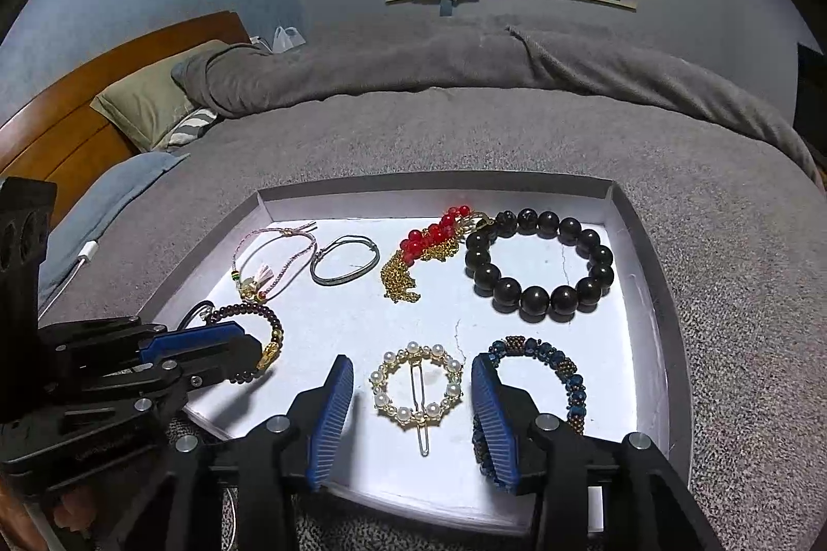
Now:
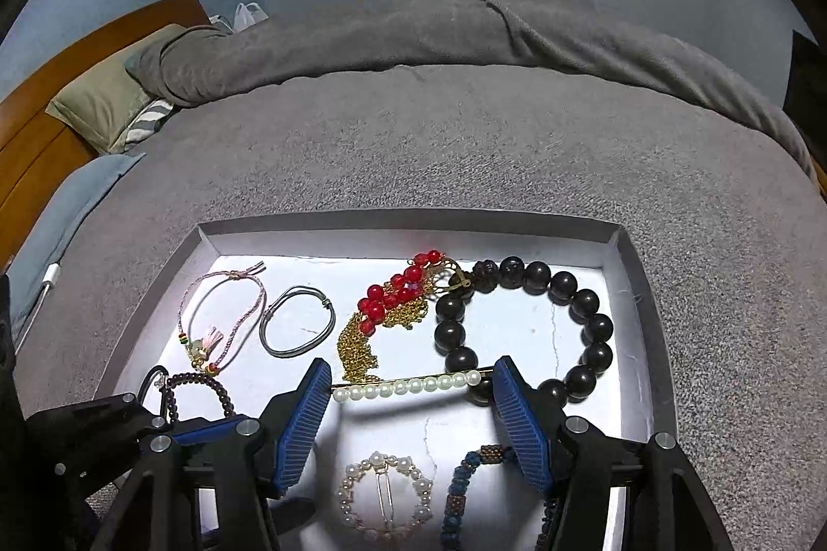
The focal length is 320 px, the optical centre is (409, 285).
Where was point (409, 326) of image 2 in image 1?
[443, 259]
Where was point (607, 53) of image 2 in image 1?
[618, 75]
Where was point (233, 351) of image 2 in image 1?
[284, 284]
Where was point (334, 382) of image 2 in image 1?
[377, 299]
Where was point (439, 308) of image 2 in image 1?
[469, 244]
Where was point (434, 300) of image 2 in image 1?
[464, 242]
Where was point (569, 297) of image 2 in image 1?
[575, 237]
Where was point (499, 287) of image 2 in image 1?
[517, 234]
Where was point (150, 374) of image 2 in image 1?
[195, 309]
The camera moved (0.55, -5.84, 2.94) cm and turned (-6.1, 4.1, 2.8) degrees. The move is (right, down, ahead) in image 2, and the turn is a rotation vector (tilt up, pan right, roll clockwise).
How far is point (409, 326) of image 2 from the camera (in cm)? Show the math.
In image 1: (443, 259)
Lens distortion: small
Without the rotation = (443, 259) rotated by (6.1, -4.1, -2.8) degrees = (418, 223)
Parallax in y = 223 - 326 = -103 px
Pixels from centre = 223 - 285 = -62 px
Depth = (focal length · move down - pixels from centre · move ahead) / parallax = (320 · (-5.84) - (-62) · 2.94) / (-103) = (-1868.8 - (-182.28)) / (-103) = -1686.52 / (-103) = 16.4 cm
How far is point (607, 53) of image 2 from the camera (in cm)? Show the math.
In image 1: (618, 75)
Lens distortion: too large to triangulate
Estimated depth ≈ 34.1 cm
